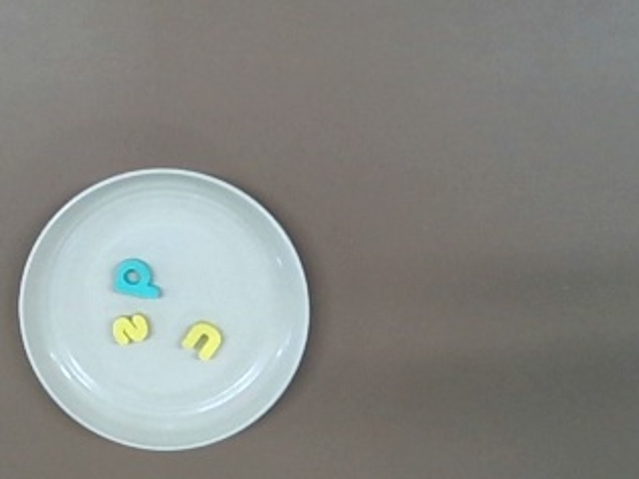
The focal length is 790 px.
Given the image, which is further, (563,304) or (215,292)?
(563,304)

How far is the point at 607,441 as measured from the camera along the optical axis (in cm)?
60.1

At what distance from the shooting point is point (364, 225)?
55.6 centimetres

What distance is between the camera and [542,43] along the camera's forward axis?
0.550 metres

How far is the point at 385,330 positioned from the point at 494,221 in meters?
0.107

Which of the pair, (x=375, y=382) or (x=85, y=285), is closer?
(x=85, y=285)

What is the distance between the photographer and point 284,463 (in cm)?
57.8

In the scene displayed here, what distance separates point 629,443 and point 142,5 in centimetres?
46.5

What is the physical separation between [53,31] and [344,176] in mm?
223

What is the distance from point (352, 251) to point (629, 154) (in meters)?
0.199

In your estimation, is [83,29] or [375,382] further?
[375,382]

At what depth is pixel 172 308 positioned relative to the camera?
1.784ft

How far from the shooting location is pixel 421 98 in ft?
1.793

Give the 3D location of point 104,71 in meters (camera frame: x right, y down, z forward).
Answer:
(-0.147, -0.115, 0.519)

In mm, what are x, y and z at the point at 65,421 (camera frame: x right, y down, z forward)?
(-185, 134, 555)

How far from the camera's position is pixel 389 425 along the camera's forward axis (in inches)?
22.90

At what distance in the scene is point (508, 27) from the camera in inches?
21.48

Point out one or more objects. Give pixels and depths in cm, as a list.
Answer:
- beige plate (195,403): 55.5 cm
